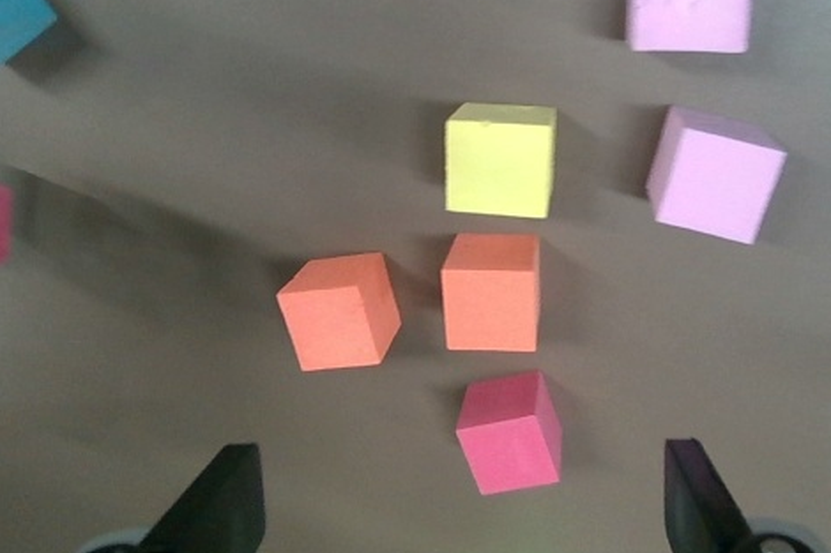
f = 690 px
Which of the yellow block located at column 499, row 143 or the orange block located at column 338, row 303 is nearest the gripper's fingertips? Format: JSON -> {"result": "yellow block"}
